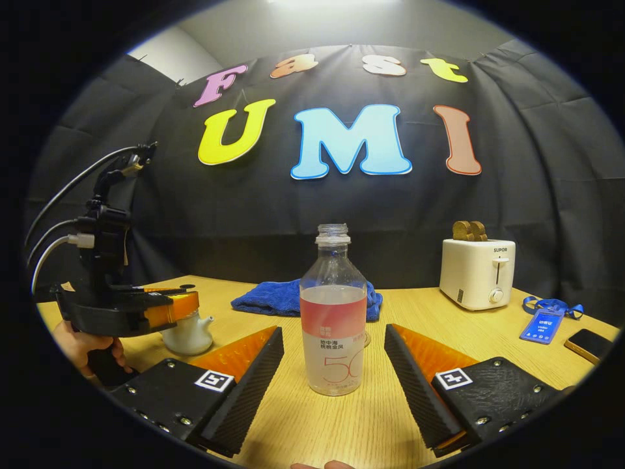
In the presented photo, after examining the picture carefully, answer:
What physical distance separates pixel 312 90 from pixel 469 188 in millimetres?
626

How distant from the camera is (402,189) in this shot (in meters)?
0.513

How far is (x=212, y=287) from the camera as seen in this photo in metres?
0.604

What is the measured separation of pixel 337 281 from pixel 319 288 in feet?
0.049

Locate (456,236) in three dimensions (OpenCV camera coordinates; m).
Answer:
(0.346, 0.002, 0.416)

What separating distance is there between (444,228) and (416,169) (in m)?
0.205

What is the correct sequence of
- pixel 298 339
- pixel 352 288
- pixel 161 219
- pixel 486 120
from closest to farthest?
1. pixel 352 288
2. pixel 298 339
3. pixel 486 120
4. pixel 161 219

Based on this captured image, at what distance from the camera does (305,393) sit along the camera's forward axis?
166 millimetres

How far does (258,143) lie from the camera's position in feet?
1.951

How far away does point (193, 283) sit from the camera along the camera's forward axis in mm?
637

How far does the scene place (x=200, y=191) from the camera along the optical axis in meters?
0.642

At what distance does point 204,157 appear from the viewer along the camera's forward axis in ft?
2.053

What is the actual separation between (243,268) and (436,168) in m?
0.684

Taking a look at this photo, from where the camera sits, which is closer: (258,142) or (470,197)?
(470,197)

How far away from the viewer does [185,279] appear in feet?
2.206

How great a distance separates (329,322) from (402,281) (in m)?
0.474

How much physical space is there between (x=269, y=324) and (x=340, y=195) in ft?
1.307

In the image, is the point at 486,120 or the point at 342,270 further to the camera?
the point at 486,120

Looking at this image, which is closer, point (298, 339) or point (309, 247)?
point (298, 339)

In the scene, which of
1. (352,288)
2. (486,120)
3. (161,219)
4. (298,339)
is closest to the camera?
(352,288)

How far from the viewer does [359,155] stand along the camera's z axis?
1.741 ft

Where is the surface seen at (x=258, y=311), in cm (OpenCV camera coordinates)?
(-12.0, 18.8, 41.4)

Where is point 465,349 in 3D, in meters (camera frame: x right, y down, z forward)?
(0.217, 0.190, 0.195)
